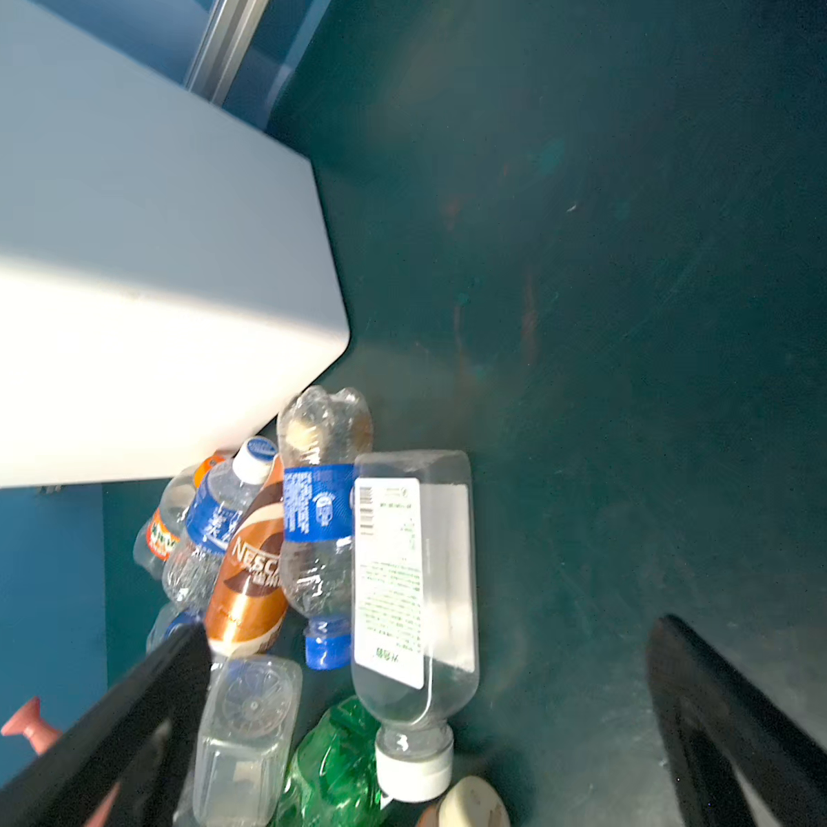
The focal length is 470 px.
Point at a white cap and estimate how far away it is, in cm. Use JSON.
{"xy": [412, 782], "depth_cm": 22.7}
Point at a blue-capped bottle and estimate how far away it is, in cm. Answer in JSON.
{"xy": [324, 423], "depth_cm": 29.2}
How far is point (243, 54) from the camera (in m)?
0.408
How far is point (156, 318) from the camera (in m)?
0.260
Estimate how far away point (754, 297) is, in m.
0.178
